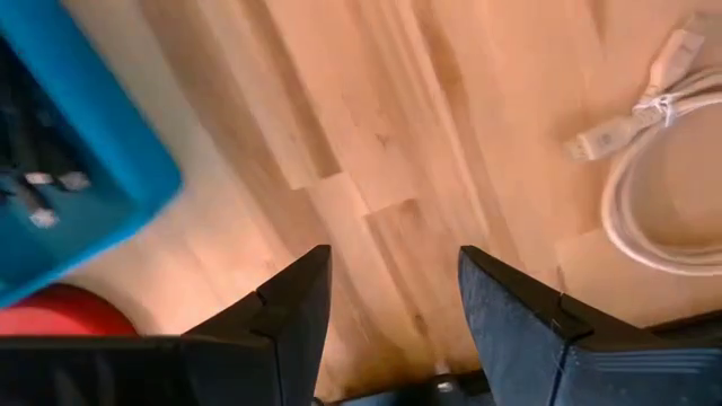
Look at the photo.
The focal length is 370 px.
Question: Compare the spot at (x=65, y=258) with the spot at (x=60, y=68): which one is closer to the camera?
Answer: The spot at (x=60, y=68).

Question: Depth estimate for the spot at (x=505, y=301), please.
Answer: 7.6 centimeters.

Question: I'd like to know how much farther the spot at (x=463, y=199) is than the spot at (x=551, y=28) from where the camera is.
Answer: 4.5 centimeters.

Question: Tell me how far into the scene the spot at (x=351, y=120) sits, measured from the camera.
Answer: 26.9 centimeters.

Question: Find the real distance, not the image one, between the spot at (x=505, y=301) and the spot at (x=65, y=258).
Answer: 39.6 centimeters.

